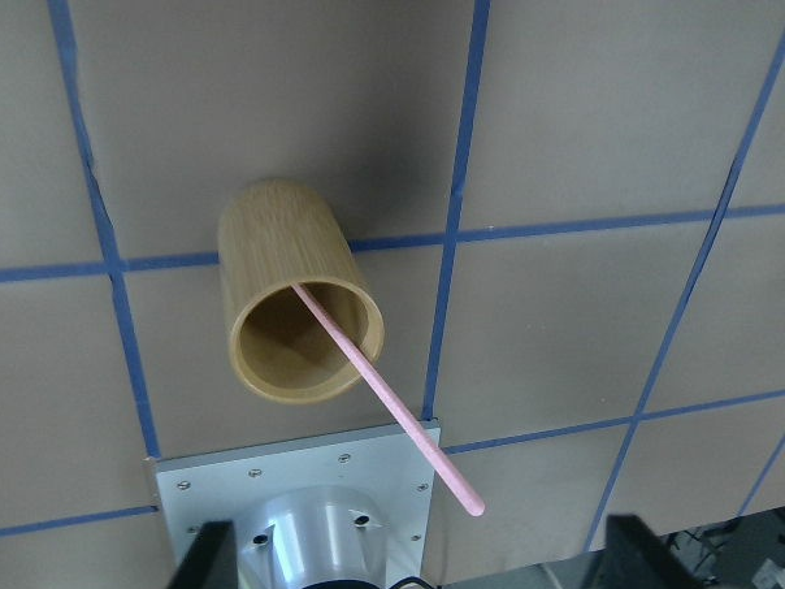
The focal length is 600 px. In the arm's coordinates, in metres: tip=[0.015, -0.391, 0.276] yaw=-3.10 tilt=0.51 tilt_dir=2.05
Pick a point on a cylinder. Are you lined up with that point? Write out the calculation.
Cylinder: at (281, 237)
Going straight down, the gripper lands at: (302, 221)
Error right in the picture ≈ -0.013 m
Error up in the picture ≈ -0.003 m
Picture right, in the arm's axes = (cos(yaw), sin(yaw)) = (cos(-3.10), sin(-3.10)) = (-0.999, -0.042)
Picture up, in the arm's axes = (-sin(yaw), cos(yaw)) = (0.042, -0.999)
Move = error right · picture right + error up · picture up = -0.013 · (-0.999, -0.042) + (-0.003) · (0.042, -0.999) = (0.013, 0.004) m
Goal = tip + move = (0.015, -0.391) + (0.013, 0.004) = (0.028, -0.387) m
Distance to move = √(0.013² + 0.004²) = 0.014 m
Lined up (within 0.02 m)? 0.014 < 0.02, so yes
